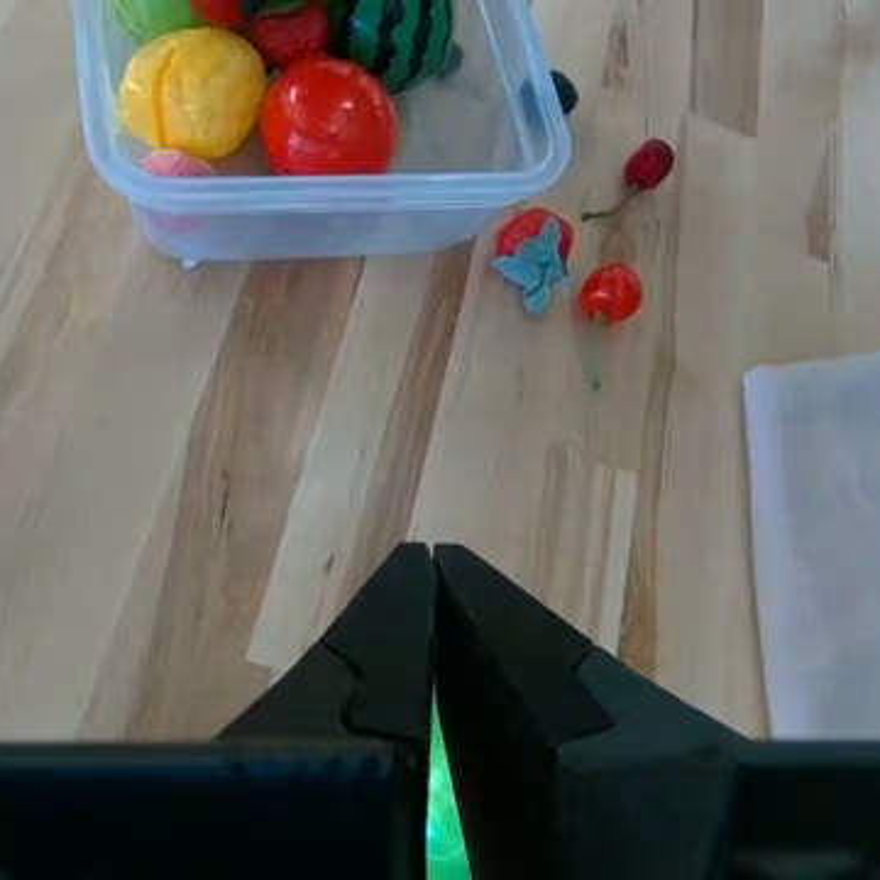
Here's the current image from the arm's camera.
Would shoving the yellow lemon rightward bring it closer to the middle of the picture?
yes
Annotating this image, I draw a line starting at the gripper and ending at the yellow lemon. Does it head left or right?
left
